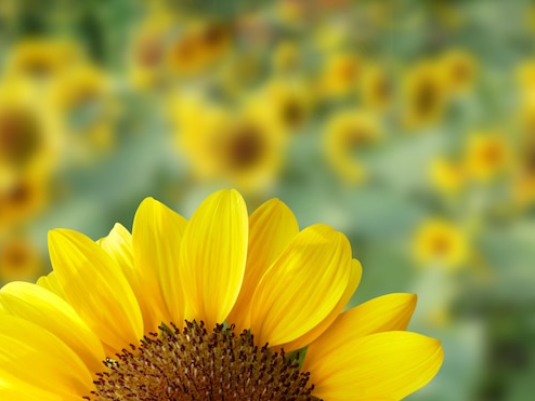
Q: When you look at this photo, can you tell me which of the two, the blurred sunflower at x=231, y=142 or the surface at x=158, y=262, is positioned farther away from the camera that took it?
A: My answer is the blurred sunflower at x=231, y=142.
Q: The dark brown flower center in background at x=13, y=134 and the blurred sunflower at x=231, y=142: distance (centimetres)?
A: Roughly 31.4 cm in a straight line.
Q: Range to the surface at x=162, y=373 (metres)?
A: 1.040 m or so.
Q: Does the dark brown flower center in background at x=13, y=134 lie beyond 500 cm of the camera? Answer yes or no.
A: No
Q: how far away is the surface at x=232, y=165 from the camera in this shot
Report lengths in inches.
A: 75.3 in, roughly.
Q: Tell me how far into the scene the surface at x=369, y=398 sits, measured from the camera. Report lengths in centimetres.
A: Roughly 102.8 cm from the viewpoint.
